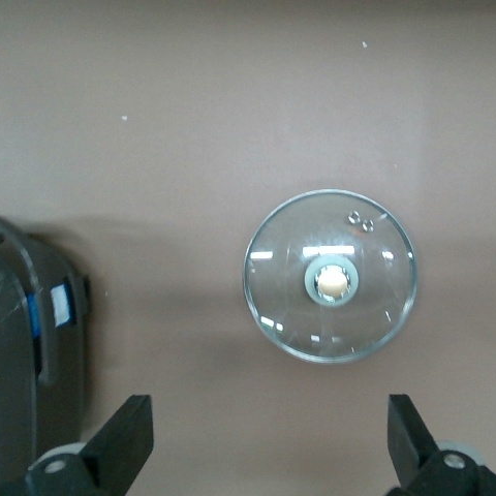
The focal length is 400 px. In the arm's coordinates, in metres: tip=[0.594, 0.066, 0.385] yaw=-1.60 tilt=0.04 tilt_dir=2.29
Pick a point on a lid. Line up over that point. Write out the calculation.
Lid: pixel (331, 273)
Where the gripper would land: (297, 264)
Gap right in the picture ≈ 0.044 m
Gap up in the picture ≈ -0.005 m
Picture right, in the arm's axes = (cos(yaw), sin(yaw)) = (cos(-1.60), sin(-1.60)) = (-0.029, -1.000)
Picture up, in the arm's axes = (-sin(yaw), cos(yaw)) = (1.000, -0.029)
Move = gap right × picture right + gap up × picture up = 0.044 × (-0.029, -1.000) + (-0.005) × (1.000, -0.029) = (-0.006, -0.044) m
New position = tip + move = (0.594, 0.066) + (-0.006, -0.044) = (0.588, 0.022) m
Length of the move = √((-0.006)² + (-0.044)²) = 0.044 m
Lined up before the move (within 0.02 m)? 0.044 ≥ 0.02, so no
